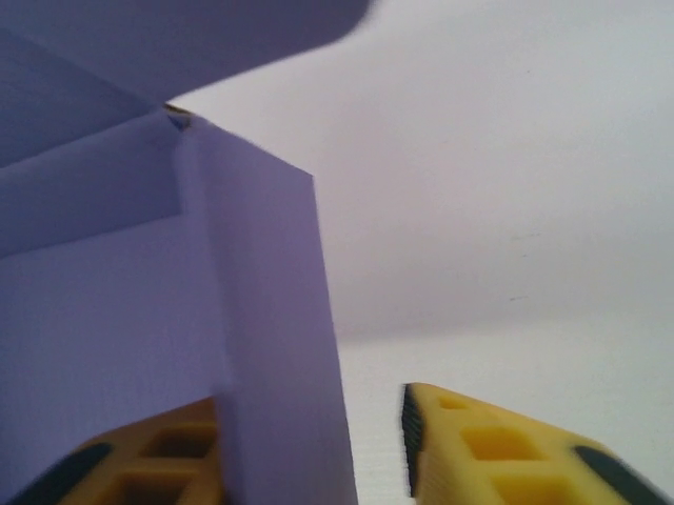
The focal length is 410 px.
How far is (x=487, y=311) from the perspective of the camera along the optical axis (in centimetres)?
21.4

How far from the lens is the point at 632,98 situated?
8.60 inches

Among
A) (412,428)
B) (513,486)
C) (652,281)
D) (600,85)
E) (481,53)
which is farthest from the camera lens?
(481,53)

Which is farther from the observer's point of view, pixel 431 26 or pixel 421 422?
pixel 431 26

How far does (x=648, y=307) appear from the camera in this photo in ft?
0.607

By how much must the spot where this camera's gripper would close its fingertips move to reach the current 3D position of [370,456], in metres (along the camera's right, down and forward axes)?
(0.015, 0.071, 0.119)

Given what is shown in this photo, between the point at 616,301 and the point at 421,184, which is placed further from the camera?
the point at 421,184

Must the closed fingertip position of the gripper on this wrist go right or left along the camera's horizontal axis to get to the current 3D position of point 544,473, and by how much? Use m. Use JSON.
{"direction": "right", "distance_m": 0.028}

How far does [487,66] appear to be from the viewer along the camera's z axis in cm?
26.3

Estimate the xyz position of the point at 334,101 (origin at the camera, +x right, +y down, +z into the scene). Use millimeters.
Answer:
(-4, -113, 308)

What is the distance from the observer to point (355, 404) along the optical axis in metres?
0.225

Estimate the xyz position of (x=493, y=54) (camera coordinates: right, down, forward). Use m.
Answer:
(0.100, -0.128, 0.264)

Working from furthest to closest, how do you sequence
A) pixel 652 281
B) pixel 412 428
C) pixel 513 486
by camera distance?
pixel 652 281 → pixel 412 428 → pixel 513 486

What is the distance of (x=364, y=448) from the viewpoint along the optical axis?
21.6 cm

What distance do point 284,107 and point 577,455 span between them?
1.028ft

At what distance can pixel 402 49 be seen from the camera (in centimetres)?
29.7

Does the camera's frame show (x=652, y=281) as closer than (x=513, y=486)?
No

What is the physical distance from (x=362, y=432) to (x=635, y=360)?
0.440 feet

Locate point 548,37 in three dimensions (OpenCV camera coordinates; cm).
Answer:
(12.9, -13.3, 25.2)

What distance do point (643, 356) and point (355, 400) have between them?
0.139 meters

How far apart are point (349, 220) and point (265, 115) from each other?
131mm

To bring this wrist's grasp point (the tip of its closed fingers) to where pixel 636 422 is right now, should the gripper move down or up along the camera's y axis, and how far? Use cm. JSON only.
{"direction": "down", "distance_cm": 3.7}

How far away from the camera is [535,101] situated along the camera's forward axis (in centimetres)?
24.1

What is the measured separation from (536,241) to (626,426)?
0.302ft

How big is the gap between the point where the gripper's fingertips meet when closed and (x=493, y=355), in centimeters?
13.6

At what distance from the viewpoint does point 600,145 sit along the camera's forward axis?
0.713 feet

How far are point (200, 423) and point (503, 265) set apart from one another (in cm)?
18.5
